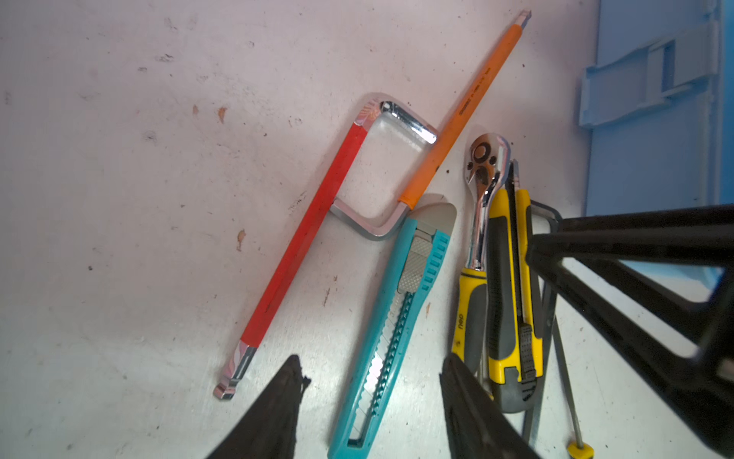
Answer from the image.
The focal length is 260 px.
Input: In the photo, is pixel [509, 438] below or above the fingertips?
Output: Below
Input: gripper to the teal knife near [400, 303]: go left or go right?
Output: Right
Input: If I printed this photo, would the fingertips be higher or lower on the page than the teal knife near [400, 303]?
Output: Lower
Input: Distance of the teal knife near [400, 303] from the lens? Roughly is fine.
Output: 15 centimeters
